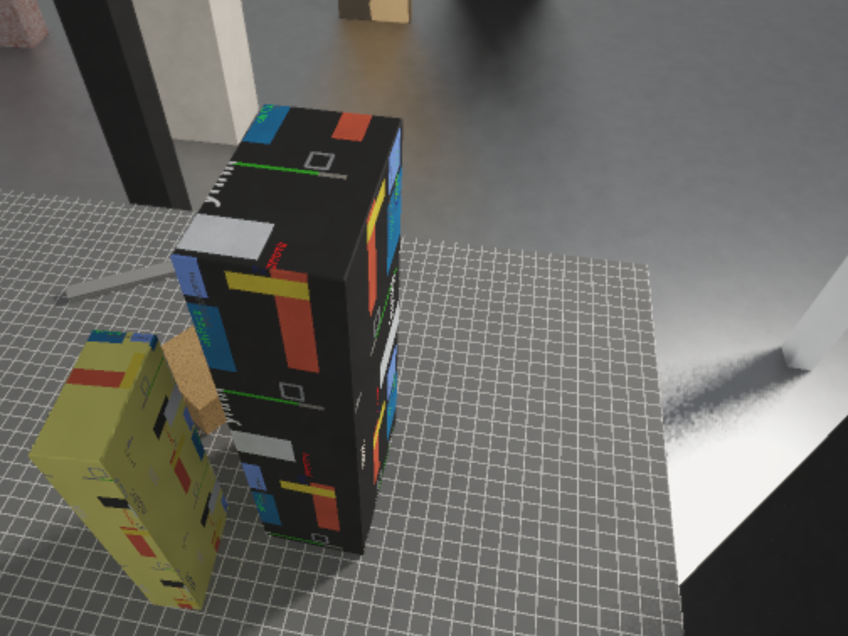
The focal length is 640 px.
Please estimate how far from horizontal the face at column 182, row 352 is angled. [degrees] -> 0 degrees.
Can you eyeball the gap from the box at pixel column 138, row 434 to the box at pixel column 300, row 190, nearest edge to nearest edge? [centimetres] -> 3 cm.
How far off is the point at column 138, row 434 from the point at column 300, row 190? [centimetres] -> 13 cm.
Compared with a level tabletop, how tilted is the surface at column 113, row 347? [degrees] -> 0 degrees.
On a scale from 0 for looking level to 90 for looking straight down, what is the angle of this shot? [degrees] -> 47 degrees.
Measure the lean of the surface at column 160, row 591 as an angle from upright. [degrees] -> 0 degrees.
